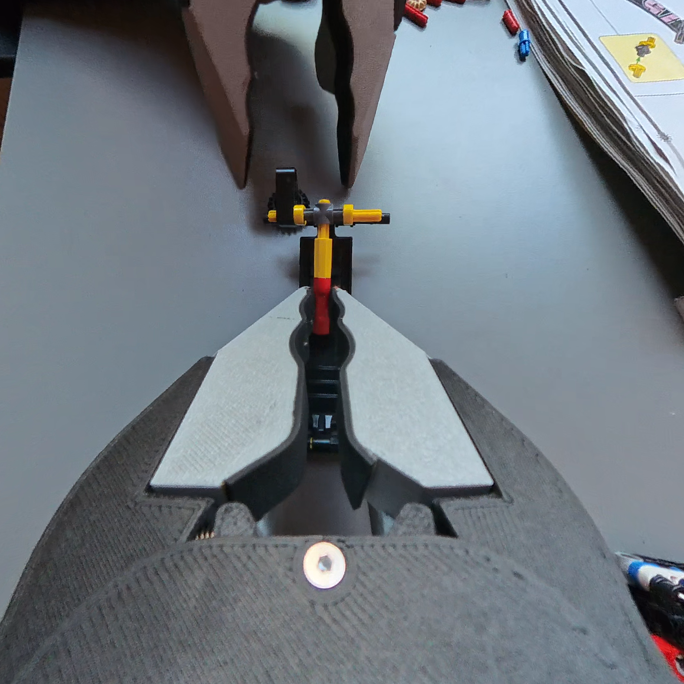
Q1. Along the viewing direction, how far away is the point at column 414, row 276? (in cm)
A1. It's roughly 16.7 centimetres from the lens.

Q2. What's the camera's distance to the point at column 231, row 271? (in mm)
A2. It's 168 millimetres away.

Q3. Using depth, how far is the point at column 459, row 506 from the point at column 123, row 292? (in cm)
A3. Best guess: 17.2 centimetres.

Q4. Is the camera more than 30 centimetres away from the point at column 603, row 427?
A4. no

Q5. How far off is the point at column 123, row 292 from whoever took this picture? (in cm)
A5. Estimated at 16.5 centimetres.

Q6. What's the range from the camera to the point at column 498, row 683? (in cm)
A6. Close to 4.3 centimetres.

